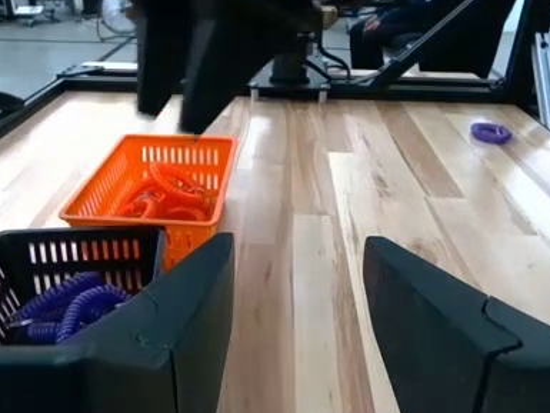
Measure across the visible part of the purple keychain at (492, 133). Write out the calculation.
Real size ≈ 5.1 cm
Opposite edges: (472, 133), (512, 133)
Apparent size = 512 - 472 = 40 px
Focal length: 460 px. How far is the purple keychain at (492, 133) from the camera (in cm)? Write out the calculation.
Depth = focal length × real size / apparent size = 460 × 5.1 / 40 = 58.6 cm
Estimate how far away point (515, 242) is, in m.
0.395
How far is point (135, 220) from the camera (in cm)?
31.2
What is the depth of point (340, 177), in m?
0.495
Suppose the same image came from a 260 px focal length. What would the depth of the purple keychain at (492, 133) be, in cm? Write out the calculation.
Depth = focal length × real size / apparent size = 260 × 5.1 / 40 = 33.1 cm
